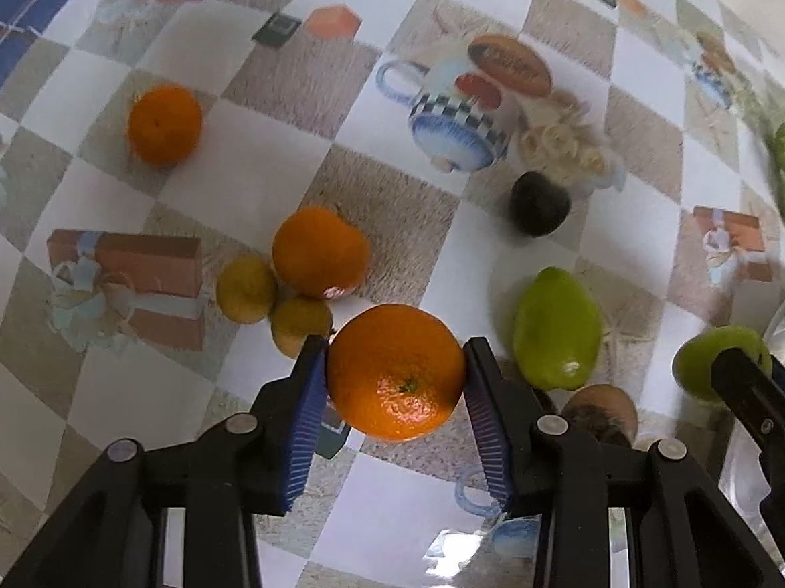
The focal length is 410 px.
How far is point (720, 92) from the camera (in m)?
0.243
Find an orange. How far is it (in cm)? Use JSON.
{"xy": [397, 366], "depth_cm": 9.8}
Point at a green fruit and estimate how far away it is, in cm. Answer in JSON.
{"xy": [557, 324], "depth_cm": 14.9}
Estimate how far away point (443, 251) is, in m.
0.184
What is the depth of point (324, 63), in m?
0.200
